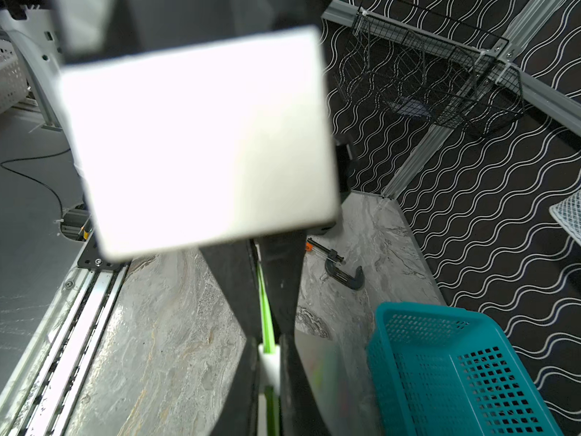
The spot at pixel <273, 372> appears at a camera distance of 9cm.
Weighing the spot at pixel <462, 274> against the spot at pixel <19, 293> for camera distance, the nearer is the spot at pixel <19, 293>.
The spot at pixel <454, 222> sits 69cm from the camera.
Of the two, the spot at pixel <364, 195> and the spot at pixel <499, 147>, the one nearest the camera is the spot at pixel <499, 147>.
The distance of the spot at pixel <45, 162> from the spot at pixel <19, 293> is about 29cm.
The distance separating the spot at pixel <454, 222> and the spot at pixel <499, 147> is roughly 19cm.
